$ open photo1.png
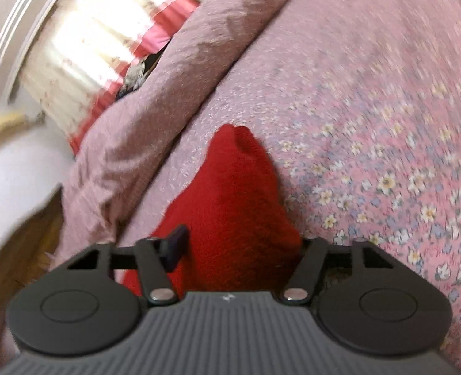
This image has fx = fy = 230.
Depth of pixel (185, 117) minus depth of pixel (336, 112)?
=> approximately 37.3 cm
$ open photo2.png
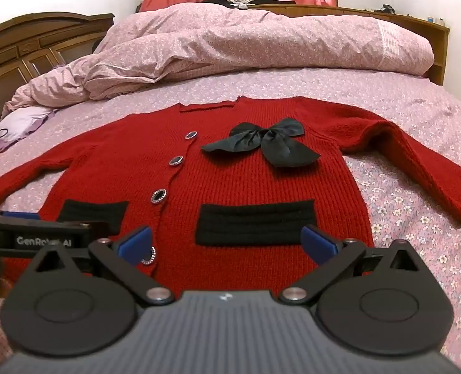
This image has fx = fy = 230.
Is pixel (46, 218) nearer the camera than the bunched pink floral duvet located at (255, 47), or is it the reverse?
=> pixel (46, 218)
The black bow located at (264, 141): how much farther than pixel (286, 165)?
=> approximately 5.7 cm
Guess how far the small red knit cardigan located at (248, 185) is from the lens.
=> approximately 26.4 cm
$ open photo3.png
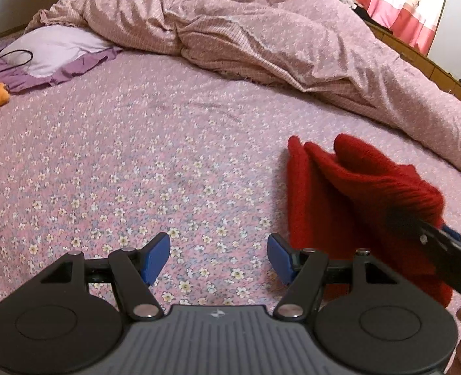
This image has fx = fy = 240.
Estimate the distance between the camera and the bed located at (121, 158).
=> approximately 28.0 cm
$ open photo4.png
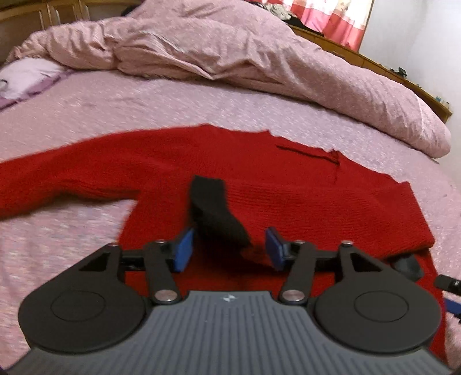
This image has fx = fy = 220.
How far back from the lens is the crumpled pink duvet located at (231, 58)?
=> approximately 51.7 cm
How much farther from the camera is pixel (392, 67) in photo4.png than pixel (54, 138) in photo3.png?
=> 162.4 cm
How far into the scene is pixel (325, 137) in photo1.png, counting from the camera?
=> approximately 15.9 cm
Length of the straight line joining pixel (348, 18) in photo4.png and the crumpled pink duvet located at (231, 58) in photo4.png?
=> approximately 241.1 cm
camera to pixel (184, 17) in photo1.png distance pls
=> approximately 195.3 cm
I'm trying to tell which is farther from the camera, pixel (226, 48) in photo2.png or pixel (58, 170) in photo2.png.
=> pixel (226, 48) in photo2.png
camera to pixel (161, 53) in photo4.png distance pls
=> approximately 49.4 cm
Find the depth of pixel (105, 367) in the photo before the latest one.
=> approximately 3.7 cm
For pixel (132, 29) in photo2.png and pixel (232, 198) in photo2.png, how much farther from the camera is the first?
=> approximately 74.1 cm
